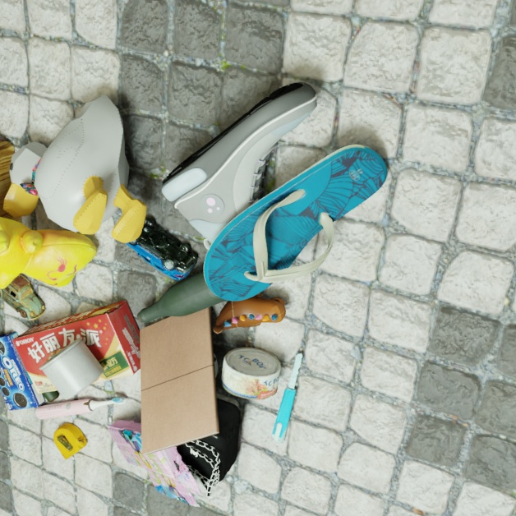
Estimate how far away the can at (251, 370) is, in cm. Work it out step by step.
Edge pixels: (221, 373), (280, 373)
Actual span ~ 8.8 cm
Span in pixels = 280 - 221 = 59 px
Focal length ~ 750 px
Depth = focal length * actual span / span in pixels = 750 * 8.8 / 59 = 111.9 cm
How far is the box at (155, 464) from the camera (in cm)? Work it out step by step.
Edge pixels: (114, 422), (197, 505)
Actual span ~ 19.7 cm
Span in pixels = sqrt((197 - 114)**2 + (505 - 422)**2) = 117 px
Depth = focal length * actual span / span in pixels = 750 * 19.7 / 117 = 126.3 cm
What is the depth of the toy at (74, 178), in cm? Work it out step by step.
Edge pixels: (93, 99), (92, 234)
Actual span ~ 20.0 cm
Span in pixels = sqrt((93 - 92)**2 + (234 - 99)**2) = 135 px
Depth = focal length * actual span / span in pixels = 750 * 20.0 / 135 = 111.1 cm
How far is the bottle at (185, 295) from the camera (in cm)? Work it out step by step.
Edge pixels: (137, 319), (208, 287)
Actual span ~ 11.9 cm
Span in pixels = sqrt((208 - 137)**2 + (319 - 287)**2) = 78 px
Depth = focal length * actual span / span in pixels = 750 * 11.9 / 78 = 114.4 cm
